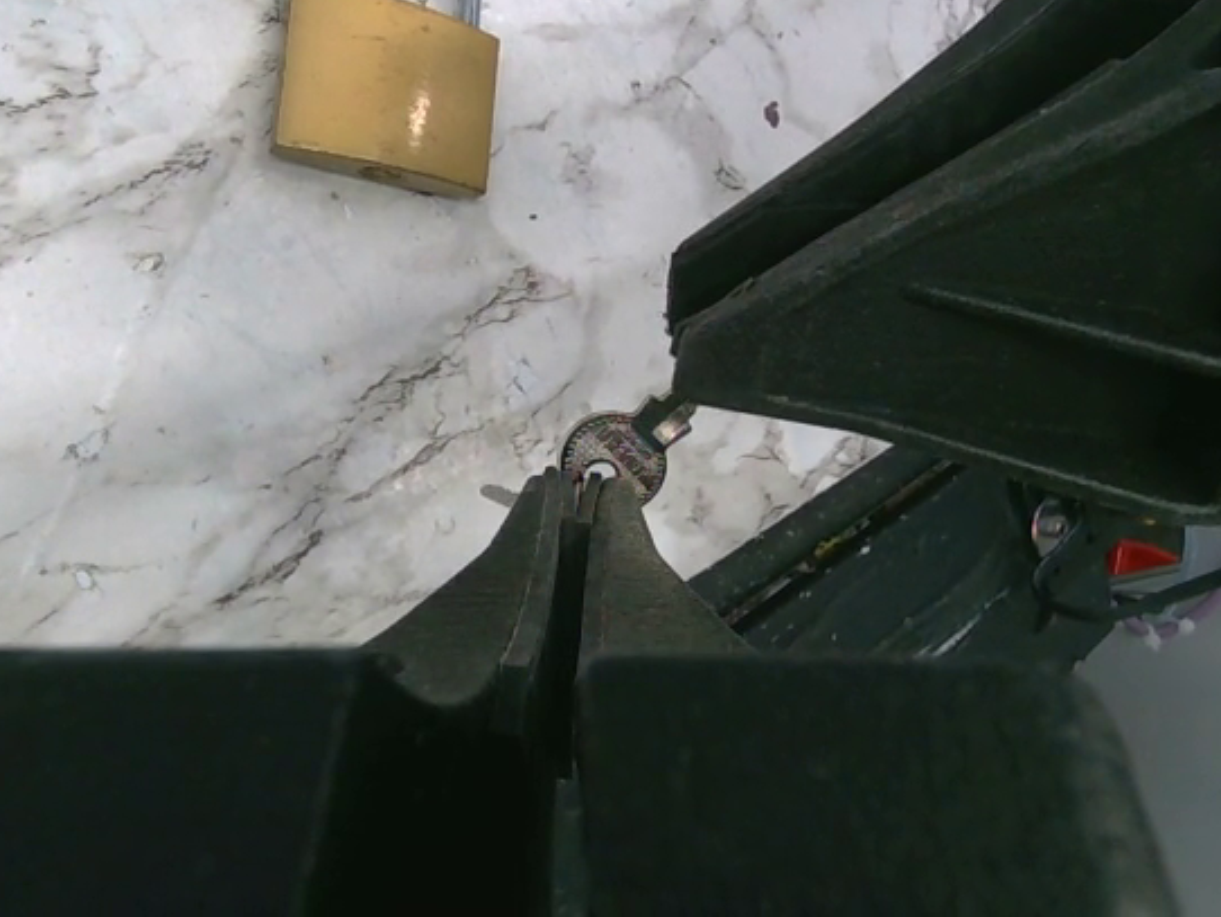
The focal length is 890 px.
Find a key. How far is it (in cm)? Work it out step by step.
Location: (620, 442)
Edge pixels: (589, 417), (666, 455)
Size in the image = sqrt((666 - 589)^2 + (455 - 417)^2) = 86 px
True size: about 1.5 cm
Distance from the camera = focal length * true size / size in the image = 890 * 1.5 / 86 = 15.5 cm
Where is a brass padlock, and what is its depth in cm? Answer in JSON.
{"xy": [388, 82], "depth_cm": 22.5}
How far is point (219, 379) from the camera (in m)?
0.220
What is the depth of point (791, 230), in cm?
14.8
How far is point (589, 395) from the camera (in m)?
0.280
